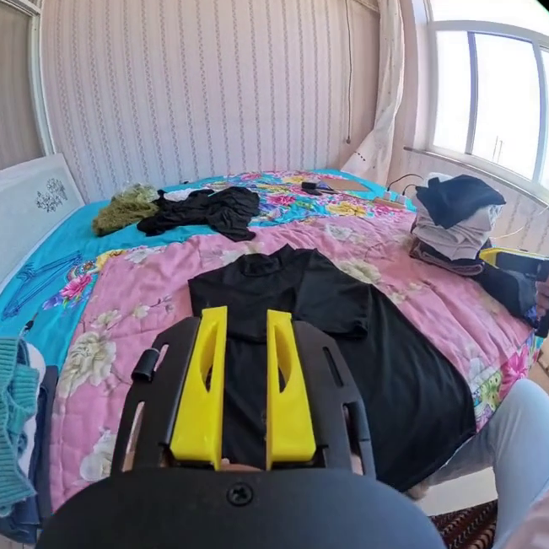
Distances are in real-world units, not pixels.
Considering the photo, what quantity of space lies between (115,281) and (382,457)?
785mm

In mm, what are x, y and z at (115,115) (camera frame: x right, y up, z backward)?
(-1078, 1192, -1265)

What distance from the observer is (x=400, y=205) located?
1.253m

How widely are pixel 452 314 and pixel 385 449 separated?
16.10 inches

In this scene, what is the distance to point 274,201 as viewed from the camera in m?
1.211

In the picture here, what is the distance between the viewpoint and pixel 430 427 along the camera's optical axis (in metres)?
0.306

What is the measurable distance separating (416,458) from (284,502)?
1.375 feet

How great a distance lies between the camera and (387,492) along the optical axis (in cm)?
4.0

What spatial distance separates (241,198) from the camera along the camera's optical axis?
3.619 feet

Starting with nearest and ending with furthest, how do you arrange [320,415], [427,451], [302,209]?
[320,415] < [427,451] < [302,209]

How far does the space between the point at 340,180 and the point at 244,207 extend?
96.3 centimetres

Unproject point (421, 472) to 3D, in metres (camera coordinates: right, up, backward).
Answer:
(0.268, -0.323, -0.272)

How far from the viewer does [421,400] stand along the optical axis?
1.108 feet

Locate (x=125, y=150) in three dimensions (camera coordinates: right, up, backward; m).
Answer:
(-1.063, 0.963, -1.428)

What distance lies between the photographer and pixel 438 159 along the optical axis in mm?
1598

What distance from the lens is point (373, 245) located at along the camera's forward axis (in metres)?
0.803

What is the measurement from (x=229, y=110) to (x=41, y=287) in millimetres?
1688

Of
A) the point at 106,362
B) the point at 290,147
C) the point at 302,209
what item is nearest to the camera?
the point at 106,362

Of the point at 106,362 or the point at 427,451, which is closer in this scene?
the point at 427,451

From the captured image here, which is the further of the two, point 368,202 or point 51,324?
point 368,202

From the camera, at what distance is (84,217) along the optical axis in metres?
1.189

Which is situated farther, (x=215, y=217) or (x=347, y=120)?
(x=347, y=120)

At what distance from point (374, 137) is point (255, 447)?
2372 millimetres
